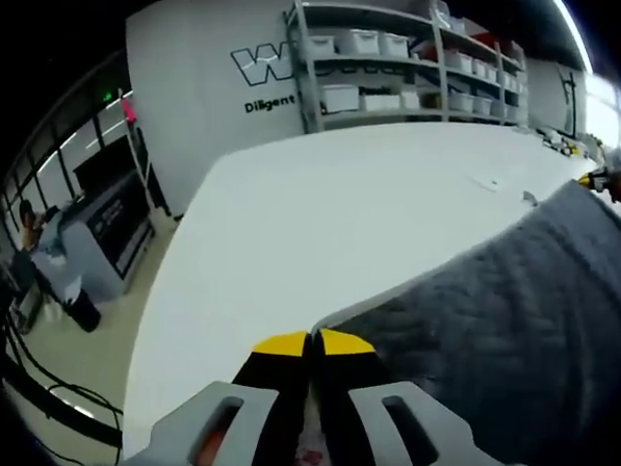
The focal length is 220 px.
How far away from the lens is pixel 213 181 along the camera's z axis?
1.468ft

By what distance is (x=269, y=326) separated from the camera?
13.9cm

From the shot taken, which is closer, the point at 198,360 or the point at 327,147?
the point at 198,360

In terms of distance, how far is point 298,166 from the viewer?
16.37 inches

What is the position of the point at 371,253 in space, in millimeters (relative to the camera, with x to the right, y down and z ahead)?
(52, 17, 184)

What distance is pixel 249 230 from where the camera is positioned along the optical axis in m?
0.247

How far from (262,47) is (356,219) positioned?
2419 millimetres

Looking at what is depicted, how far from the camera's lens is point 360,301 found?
5.70 inches

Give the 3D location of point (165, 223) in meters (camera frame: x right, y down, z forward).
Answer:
(-1.538, -0.106, 2.002)

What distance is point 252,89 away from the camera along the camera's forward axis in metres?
1.862

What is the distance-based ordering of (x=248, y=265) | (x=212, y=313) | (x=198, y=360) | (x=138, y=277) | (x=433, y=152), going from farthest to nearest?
(x=138, y=277) → (x=433, y=152) → (x=248, y=265) → (x=212, y=313) → (x=198, y=360)

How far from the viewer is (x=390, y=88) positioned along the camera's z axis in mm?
2185

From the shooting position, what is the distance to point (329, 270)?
0.572 feet

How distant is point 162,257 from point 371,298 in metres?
1.978

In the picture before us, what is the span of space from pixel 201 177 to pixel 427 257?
2347 mm

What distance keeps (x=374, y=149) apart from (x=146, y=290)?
170.5 cm

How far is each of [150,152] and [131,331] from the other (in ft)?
5.577

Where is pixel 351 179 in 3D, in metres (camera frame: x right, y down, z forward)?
(0.061, -0.080, 0.322)

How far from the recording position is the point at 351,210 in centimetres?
24.7

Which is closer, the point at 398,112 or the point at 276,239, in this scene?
the point at 276,239

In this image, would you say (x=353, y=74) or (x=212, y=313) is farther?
(x=353, y=74)

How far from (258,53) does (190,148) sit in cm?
120.9

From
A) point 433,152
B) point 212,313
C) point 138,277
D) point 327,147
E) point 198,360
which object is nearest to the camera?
point 198,360
